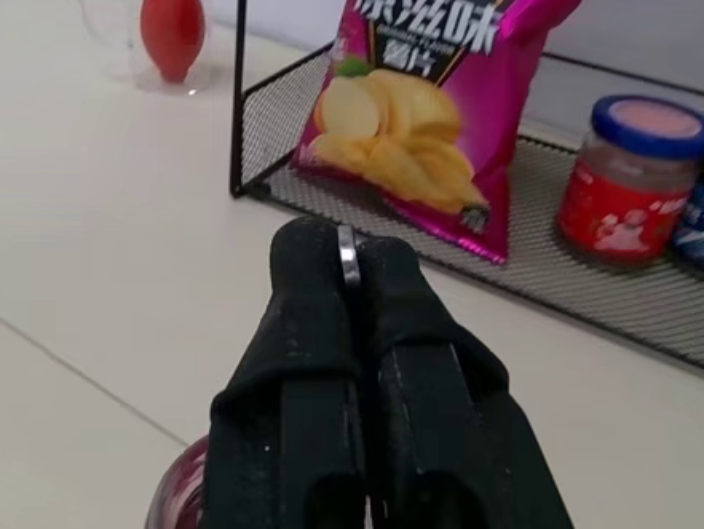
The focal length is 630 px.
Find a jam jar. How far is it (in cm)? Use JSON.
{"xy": [645, 147], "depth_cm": 30.4}
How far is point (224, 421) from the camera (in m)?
0.067
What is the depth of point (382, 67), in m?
0.314
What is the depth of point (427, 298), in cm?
7.9
